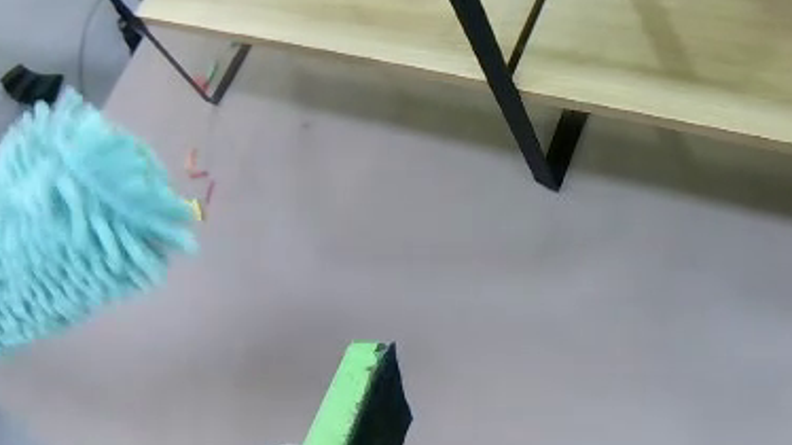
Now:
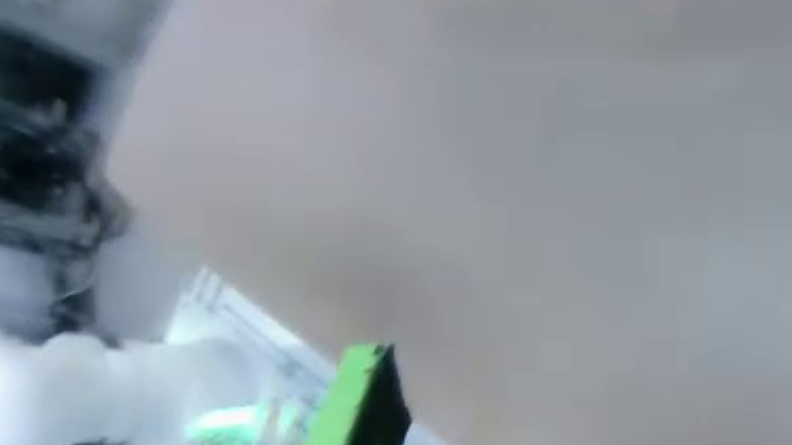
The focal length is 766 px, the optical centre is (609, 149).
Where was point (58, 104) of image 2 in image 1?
out of view
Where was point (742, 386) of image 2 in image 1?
out of view
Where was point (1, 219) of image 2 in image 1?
out of view
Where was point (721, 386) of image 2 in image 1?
out of view
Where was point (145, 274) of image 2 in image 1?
out of view
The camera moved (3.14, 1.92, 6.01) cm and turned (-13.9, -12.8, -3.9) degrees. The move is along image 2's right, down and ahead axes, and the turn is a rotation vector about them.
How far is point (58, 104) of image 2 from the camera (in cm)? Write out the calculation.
Match in image 1: out of view, so can't triangulate
Estimated depth ≈ 199.0 cm
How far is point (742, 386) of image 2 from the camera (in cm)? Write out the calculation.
Match in image 1: out of view, so can't triangulate
Estimated depth ≈ 50.0 cm
